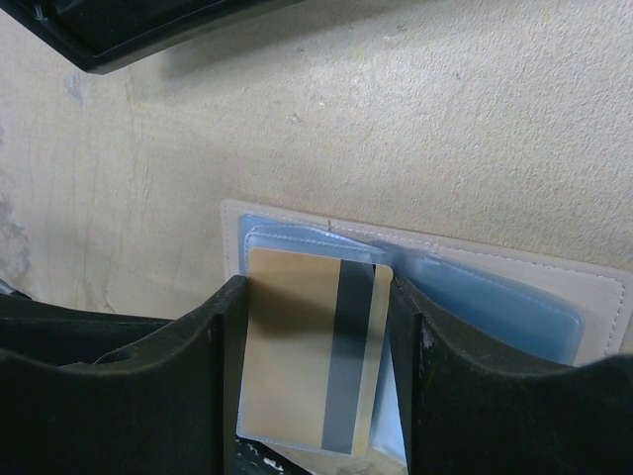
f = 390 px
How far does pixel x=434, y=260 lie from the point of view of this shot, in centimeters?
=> 14.1 centimeters
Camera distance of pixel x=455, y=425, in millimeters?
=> 72 millimeters
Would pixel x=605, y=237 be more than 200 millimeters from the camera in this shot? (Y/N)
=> N
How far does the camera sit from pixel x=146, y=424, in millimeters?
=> 60 millimeters
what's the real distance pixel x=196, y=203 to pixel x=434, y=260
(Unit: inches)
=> 4.7 inches
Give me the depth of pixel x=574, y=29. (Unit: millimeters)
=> 104 millimeters
